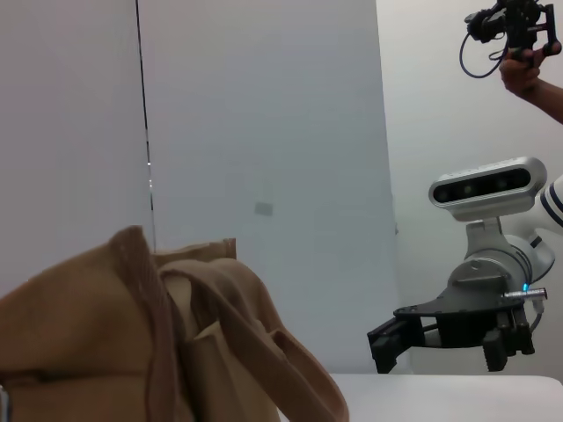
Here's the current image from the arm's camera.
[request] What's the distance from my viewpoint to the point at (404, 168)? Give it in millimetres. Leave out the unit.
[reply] 2333
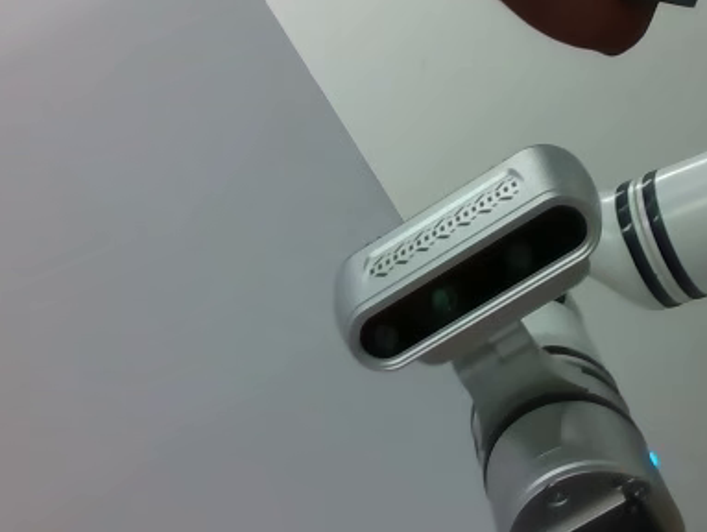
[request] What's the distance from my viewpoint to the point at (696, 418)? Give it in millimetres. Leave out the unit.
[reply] 2442
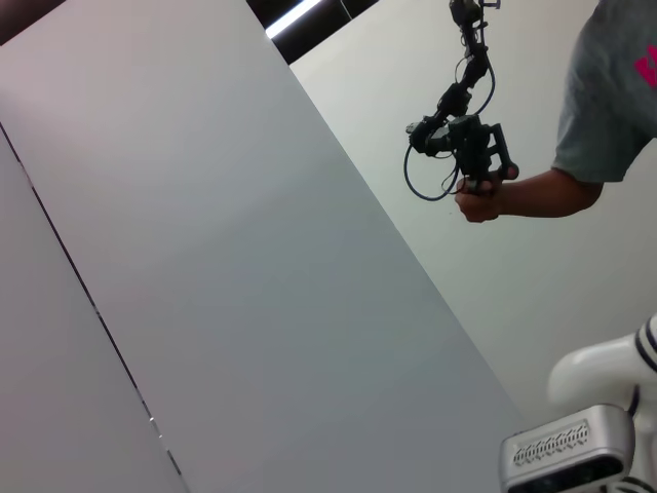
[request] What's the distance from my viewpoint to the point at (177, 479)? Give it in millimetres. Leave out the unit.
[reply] 853
